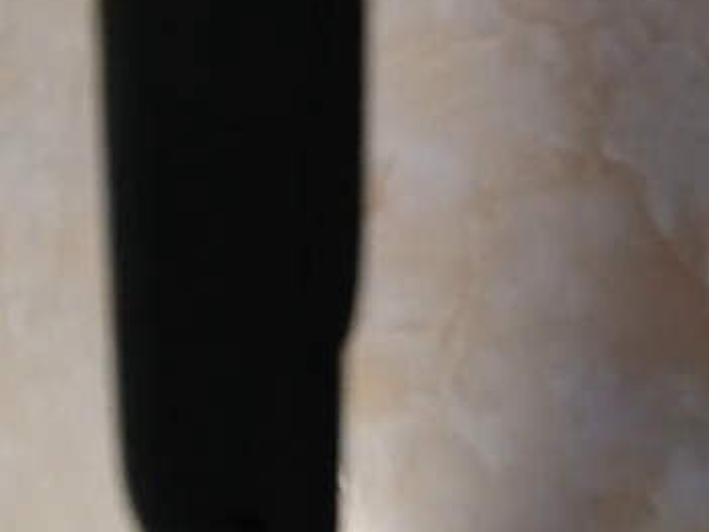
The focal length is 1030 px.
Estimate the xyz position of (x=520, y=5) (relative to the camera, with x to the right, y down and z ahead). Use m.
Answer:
(0.032, -0.049, 0.194)

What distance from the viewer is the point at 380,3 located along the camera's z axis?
0.205 meters

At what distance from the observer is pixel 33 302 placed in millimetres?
224

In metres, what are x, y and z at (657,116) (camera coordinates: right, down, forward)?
(0.054, -0.026, 0.179)

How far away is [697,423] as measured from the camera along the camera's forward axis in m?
0.167

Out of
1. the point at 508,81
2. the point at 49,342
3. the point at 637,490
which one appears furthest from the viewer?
the point at 49,342

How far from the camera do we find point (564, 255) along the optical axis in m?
0.181

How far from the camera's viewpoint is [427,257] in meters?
0.191

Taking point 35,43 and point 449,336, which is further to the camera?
point 35,43

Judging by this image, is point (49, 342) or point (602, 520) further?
point (49, 342)

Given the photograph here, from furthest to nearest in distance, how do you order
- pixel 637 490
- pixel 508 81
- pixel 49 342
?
pixel 49 342 > pixel 508 81 > pixel 637 490

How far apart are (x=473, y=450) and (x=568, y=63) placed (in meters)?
0.072

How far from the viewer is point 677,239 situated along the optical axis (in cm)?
17.4

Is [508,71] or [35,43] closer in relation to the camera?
[508,71]

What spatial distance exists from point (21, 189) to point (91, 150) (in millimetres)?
21

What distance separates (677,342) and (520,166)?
0.042 m

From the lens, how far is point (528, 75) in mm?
190

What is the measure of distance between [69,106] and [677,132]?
0.135 m

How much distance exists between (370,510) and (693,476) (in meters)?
0.057

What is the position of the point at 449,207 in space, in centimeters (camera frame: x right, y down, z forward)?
(1.8, -1.1, 19.1)

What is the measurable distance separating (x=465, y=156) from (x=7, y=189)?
0.111m

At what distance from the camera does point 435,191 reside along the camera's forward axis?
0.632 feet

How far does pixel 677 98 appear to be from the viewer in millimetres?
179
